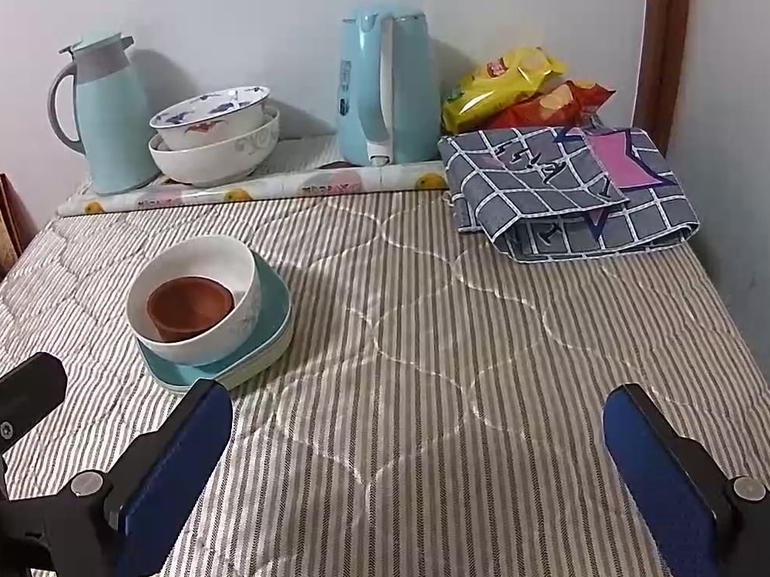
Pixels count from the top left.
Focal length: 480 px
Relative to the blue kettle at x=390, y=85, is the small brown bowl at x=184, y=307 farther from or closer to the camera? closer
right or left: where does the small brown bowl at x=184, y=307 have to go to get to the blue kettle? right
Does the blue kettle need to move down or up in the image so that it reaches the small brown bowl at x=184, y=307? down
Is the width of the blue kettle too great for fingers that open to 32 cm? No
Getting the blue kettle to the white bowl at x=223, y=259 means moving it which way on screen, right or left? left
